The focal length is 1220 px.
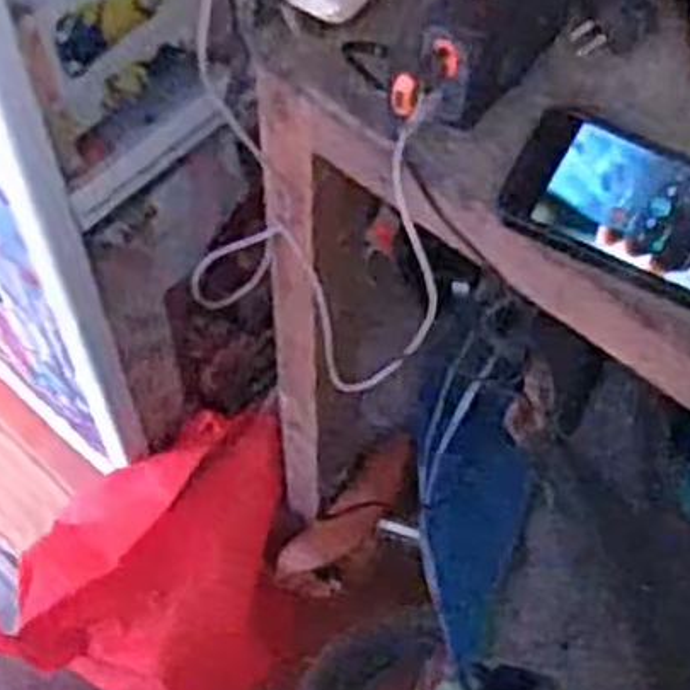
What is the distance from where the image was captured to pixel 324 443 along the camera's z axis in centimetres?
120.4

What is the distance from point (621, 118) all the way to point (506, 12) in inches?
3.22

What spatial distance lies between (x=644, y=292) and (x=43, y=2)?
0.41 metres

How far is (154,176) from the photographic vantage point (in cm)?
97.3

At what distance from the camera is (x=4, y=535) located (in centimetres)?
144.4

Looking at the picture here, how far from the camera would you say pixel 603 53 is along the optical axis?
68.5 cm

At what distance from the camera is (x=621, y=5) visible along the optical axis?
27.06 inches

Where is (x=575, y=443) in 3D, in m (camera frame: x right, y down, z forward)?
(0.197, 0.085, 1.044)

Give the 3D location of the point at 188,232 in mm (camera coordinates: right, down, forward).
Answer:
(-131, -91, 1055)

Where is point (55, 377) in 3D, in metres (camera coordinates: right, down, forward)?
(-0.275, 0.033, 1.173)

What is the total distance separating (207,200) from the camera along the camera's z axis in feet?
3.45

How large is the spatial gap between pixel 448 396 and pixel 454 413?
1.6cm

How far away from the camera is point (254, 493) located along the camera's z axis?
1262mm

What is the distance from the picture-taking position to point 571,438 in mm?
1040

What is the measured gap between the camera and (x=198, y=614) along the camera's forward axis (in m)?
1.29
